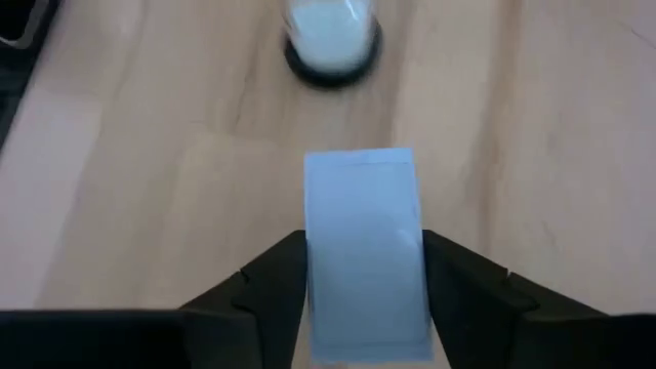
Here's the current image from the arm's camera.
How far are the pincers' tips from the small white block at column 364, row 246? 0.4 in
